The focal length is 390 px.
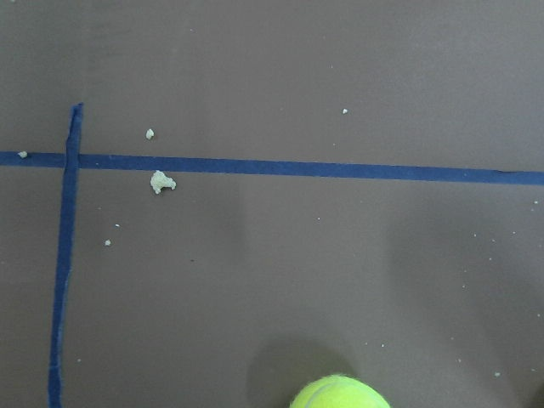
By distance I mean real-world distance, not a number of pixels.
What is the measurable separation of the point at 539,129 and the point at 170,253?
0.277 meters

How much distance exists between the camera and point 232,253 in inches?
10.57

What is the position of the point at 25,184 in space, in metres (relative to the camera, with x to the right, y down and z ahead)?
(-0.166, -0.014, 0.264)

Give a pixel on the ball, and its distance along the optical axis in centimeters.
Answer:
(340, 393), 23.3 centimeters

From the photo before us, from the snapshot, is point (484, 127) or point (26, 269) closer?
point (26, 269)

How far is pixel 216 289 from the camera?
26.6 cm

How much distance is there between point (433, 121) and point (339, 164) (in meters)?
0.075

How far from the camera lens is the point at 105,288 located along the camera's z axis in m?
0.263

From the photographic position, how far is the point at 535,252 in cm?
27.9

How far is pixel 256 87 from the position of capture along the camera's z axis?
27.6cm

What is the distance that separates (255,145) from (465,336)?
0.644ft

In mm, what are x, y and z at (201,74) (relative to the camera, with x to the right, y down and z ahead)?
(-49, -91, 274)

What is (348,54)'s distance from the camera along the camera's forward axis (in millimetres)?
280

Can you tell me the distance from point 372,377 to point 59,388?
20.8cm

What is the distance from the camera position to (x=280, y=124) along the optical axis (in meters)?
0.275

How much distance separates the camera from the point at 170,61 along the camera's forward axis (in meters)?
0.274
